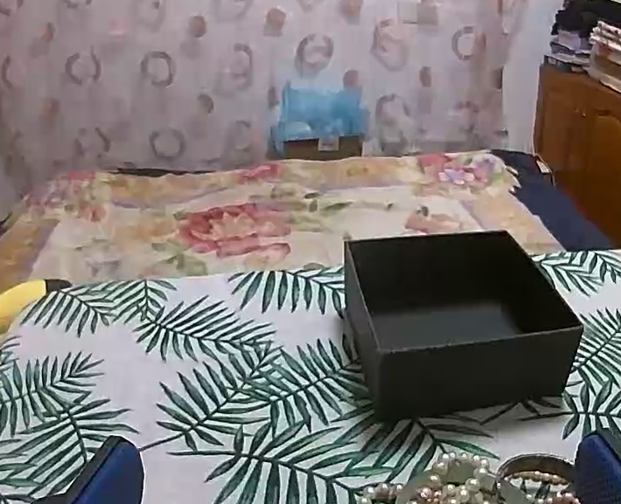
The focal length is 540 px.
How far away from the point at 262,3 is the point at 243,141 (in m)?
0.58

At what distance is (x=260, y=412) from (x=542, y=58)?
233.3 cm

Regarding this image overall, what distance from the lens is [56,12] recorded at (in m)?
1.85

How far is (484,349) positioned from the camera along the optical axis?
284 mm

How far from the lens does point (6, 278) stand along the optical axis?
942mm

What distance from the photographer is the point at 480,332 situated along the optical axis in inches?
14.80

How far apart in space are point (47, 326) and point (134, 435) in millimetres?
158

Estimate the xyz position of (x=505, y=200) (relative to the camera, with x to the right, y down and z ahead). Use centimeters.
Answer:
(50.8, -14.0, 134.7)

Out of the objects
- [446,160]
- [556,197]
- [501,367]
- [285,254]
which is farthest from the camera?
[446,160]

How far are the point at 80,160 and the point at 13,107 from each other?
39.5cm

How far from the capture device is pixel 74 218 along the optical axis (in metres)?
1.25

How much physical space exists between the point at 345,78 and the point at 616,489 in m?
2.19

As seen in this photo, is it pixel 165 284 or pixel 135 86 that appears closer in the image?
pixel 165 284

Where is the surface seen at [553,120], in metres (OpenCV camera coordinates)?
(1.039, -0.589, 2.122)

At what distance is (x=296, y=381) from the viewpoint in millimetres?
344

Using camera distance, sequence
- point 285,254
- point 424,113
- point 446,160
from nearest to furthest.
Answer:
point 285,254 → point 446,160 → point 424,113

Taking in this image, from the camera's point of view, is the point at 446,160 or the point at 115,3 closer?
the point at 446,160

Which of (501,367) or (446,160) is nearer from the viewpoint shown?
(501,367)

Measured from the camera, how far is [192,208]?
4.400ft

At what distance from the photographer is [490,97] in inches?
85.41

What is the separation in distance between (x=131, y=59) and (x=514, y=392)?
207.3cm

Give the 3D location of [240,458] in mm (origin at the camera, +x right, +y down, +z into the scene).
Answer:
(-42, 116, 289)

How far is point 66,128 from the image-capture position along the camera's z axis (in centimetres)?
207.2
